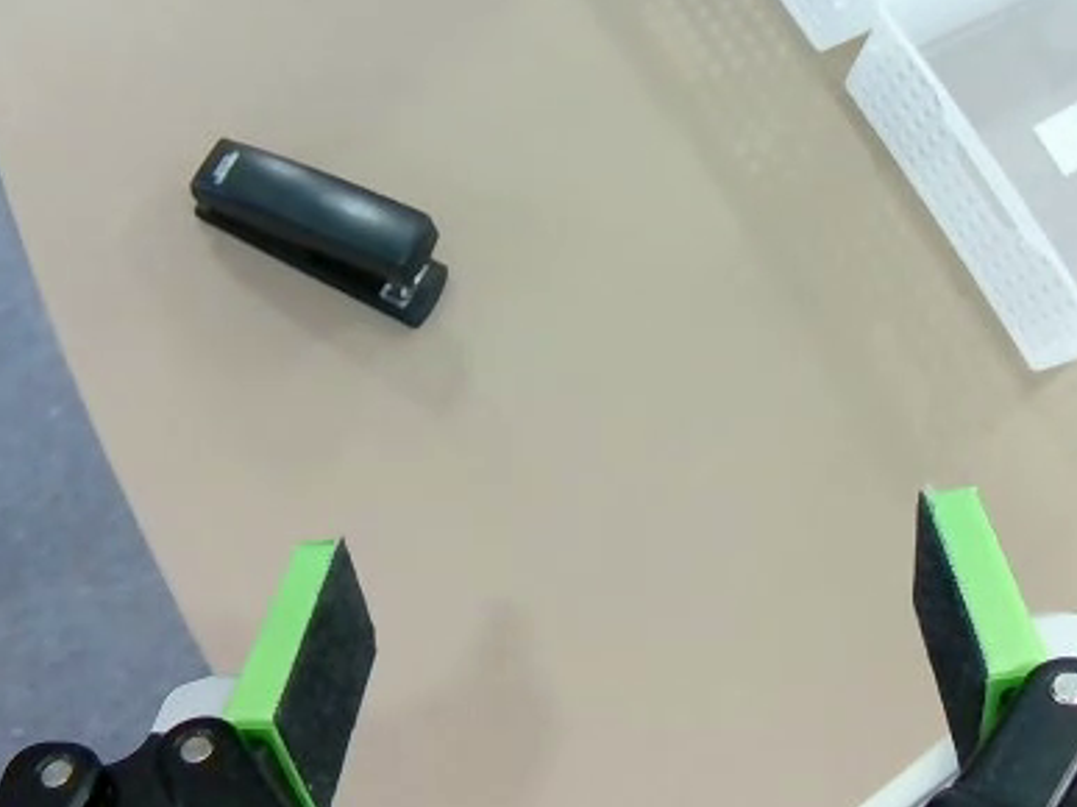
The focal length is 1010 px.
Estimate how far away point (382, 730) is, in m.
0.390
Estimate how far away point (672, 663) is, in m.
0.421
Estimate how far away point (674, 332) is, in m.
0.477
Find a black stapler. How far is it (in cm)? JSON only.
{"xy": [349, 237], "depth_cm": 40.5}
